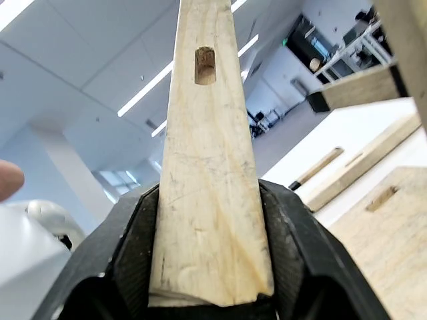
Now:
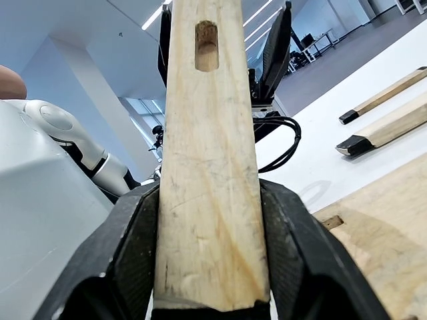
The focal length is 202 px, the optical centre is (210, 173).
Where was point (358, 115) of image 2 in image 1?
[300, 184]
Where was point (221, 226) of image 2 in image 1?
moved
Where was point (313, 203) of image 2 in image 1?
hidden
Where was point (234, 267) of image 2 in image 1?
moved
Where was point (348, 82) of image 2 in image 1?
[292, 155]
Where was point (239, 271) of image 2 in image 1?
moved
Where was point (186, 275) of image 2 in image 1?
moved
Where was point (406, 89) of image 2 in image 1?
[330, 163]
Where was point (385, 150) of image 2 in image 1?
[321, 213]
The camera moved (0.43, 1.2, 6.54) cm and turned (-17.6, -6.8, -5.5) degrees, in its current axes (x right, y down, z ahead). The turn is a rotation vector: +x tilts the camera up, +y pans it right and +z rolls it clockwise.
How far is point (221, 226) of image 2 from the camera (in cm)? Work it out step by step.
Same point in image 1: it moved, so can't triangulate
Depth ~ 7.2 cm
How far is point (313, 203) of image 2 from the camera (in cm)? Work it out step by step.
Same point in image 1: hidden, so can't triangulate
Depth ~ 24.9 cm
